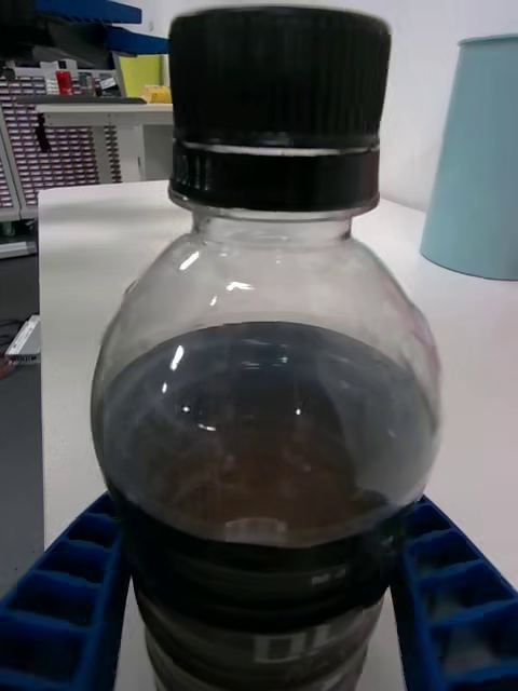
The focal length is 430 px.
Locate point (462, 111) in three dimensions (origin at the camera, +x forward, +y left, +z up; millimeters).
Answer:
(431, -214, 244)

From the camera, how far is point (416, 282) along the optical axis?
45.6 centimetres

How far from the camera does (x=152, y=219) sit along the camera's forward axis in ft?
2.123

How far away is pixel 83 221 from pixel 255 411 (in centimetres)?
64.5

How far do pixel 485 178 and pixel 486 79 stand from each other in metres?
0.089

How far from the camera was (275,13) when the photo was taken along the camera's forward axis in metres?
0.059

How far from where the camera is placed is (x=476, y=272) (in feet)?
1.551

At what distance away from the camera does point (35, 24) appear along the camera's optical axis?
428mm

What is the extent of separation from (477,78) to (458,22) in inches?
11.46

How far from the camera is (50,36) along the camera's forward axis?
1.443 feet

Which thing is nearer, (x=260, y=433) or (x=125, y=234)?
(x=260, y=433)

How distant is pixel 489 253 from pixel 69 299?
1.439ft

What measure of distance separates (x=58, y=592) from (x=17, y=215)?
11.583 feet

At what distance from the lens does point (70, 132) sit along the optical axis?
287.7 centimetres

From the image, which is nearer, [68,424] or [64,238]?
[68,424]

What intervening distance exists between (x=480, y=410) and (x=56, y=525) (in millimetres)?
254

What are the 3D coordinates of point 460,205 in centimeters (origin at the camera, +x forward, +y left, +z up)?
(46.0, -22.5, 15.6)

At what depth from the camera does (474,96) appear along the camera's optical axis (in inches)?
16.28

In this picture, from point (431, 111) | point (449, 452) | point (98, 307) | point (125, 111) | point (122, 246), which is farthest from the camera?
point (125, 111)

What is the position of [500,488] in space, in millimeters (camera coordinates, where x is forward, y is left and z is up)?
(218, -128, -73)

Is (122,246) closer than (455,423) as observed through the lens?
No

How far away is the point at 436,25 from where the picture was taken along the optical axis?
2.069 ft

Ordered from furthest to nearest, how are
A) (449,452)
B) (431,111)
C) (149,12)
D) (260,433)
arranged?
(149,12) → (431,111) → (449,452) → (260,433)
